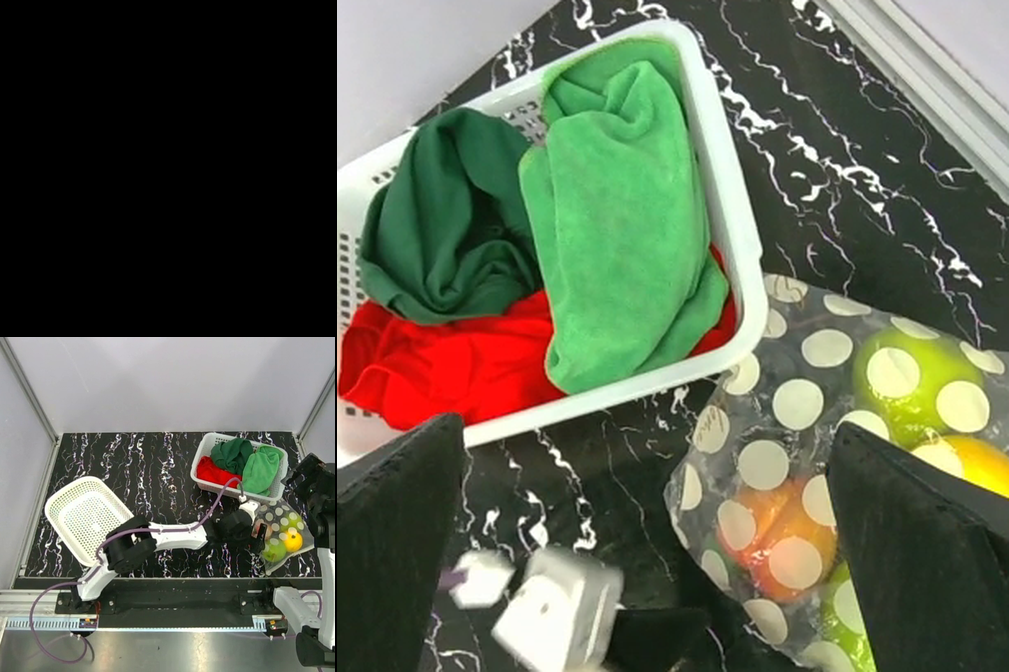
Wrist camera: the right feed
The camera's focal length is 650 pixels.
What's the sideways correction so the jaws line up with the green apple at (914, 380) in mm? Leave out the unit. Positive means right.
+155
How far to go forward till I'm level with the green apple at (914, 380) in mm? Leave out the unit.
141
